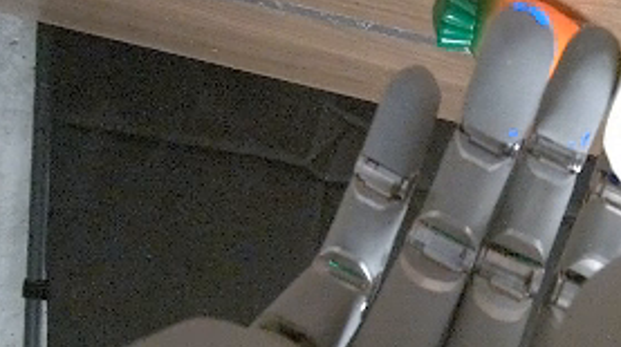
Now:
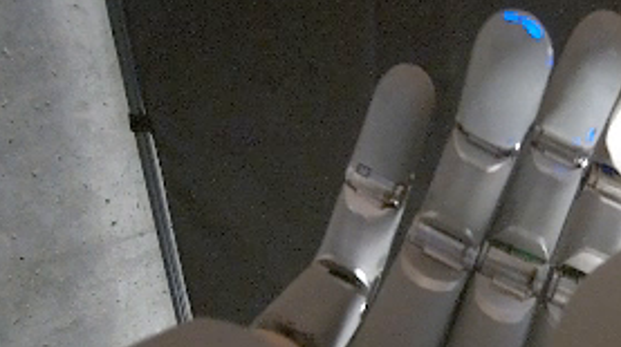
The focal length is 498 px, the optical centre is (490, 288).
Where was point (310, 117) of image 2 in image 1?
[237, 305]
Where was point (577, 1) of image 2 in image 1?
hidden
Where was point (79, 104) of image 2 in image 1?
out of view
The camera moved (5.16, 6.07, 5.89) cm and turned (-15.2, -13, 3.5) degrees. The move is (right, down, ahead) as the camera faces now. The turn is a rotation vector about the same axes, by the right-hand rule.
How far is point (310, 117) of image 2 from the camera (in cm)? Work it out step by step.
Same point in image 1: (237, 305)
Lens distortion: small, but non-square pixels can throw off triangulation
Depth ~ 66.7 cm
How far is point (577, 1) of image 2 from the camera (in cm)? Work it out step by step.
Same point in image 1: hidden, so can't triangulate
Depth ~ 53.5 cm
